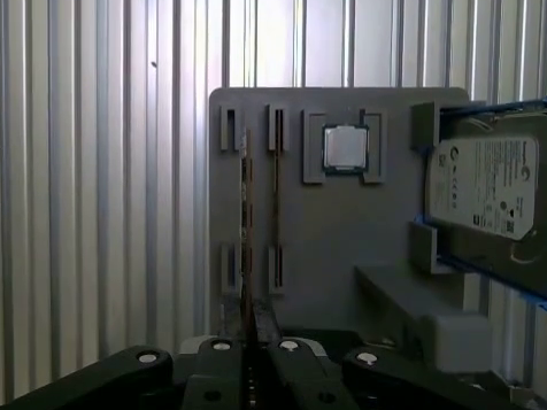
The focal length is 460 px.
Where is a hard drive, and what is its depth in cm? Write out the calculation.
Pixel: (503, 169)
Edge pixels: (502, 110), (502, 279)
Span in the image = 279 − 110 = 169 px
True span ≈ 10.1 cm
Distance from the camera = focal length × true span / span in the image = 460 × 10.1 / 169 = 27.5 cm
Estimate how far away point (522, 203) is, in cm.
25.2
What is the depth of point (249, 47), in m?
0.363
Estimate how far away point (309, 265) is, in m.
0.365
